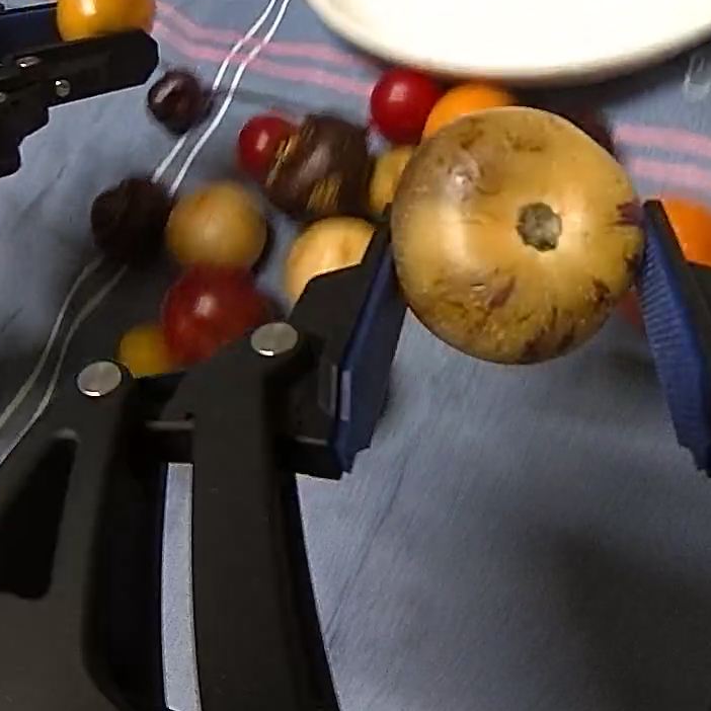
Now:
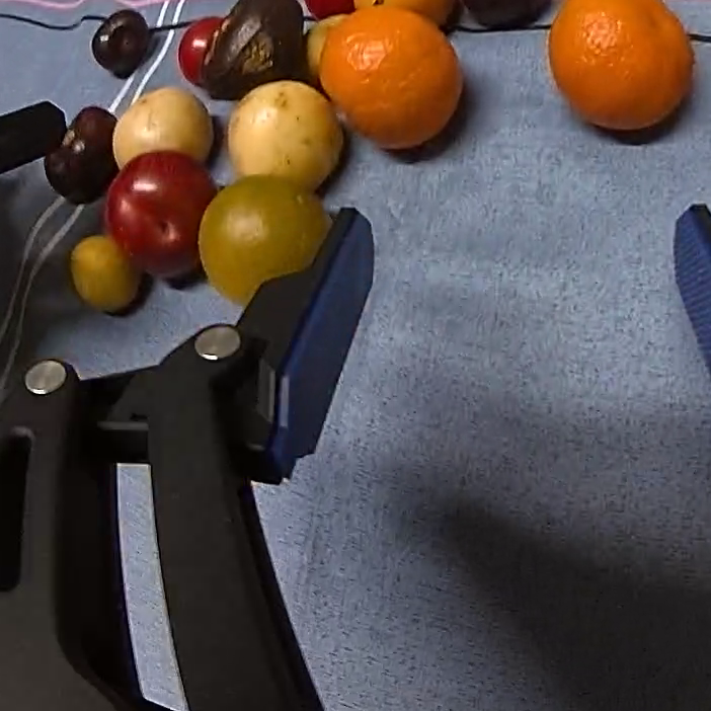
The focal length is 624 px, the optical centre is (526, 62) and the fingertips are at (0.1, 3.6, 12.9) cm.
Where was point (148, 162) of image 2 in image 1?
[204, 277]
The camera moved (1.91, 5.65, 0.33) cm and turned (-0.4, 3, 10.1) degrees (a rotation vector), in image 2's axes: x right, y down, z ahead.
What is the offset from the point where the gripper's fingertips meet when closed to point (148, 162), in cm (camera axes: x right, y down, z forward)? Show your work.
In image 1: (204, 277)
Lens distortion: too large to triangulate
Depth by eye ≈ 16.6 cm
Right of the camera ≈ -11.7 cm
Down from the camera ≈ 3.1 cm
Offset = (right, down, depth) - fingertips = (-11.7, 3.1, 16.6) - (0.1, 3.6, 12.9) = (-11.8, -0.5, 3.7) cm
Between the fingers? no
